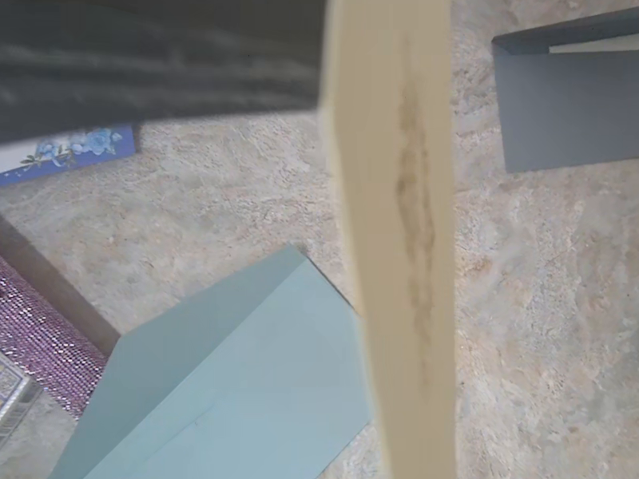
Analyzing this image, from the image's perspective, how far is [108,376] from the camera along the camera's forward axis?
37.0 cm

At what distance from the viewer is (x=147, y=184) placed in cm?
47.1

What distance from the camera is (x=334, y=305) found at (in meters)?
0.387

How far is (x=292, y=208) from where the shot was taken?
425 millimetres

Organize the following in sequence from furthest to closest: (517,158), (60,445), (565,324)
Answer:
1. (60,445)
2. (517,158)
3. (565,324)

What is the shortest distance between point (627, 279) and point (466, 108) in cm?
17.2

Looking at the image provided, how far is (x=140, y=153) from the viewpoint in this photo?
1.588ft

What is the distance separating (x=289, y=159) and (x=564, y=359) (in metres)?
0.251

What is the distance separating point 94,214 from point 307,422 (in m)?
0.236

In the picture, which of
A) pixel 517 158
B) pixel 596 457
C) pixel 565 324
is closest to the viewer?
pixel 596 457

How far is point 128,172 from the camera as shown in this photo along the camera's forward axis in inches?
18.91

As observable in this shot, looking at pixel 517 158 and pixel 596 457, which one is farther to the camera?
pixel 517 158

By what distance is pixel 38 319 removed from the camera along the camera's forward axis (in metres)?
0.416

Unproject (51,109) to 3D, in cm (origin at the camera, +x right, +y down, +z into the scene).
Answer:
(-4.4, -2.1, 10.8)

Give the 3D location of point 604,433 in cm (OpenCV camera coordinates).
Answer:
(17.7, 11.4, 30.1)

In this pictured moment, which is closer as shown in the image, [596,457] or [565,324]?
[596,457]

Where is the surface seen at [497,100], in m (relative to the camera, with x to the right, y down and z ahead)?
(0.139, -0.101, 0.401)

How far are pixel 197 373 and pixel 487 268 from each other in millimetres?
213

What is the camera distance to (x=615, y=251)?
33.4 cm

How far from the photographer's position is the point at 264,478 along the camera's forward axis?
36.3 centimetres

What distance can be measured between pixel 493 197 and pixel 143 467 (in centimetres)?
29.4

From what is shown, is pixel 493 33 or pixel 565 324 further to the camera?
pixel 493 33

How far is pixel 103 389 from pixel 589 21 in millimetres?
406
